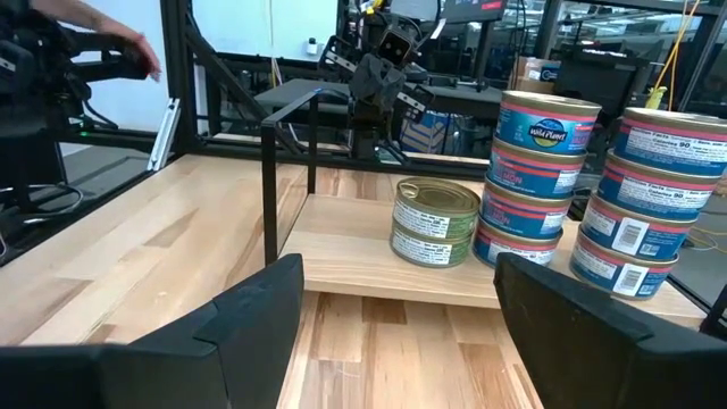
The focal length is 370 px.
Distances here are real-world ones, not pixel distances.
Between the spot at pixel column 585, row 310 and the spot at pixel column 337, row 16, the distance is 313.6 centimetres.
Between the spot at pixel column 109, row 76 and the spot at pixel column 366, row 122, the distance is 60.3 centimetres.
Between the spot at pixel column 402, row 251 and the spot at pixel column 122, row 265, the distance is 29.7 centimetres.
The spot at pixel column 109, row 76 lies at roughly 82.2 centimetres from the camera.
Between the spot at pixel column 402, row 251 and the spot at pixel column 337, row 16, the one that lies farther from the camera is the spot at pixel column 337, row 16.
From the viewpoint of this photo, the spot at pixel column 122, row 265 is 38.6 centimetres away.
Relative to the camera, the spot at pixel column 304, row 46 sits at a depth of 285.7 centimetres.
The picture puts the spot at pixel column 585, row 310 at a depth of 6.9 centimetres.
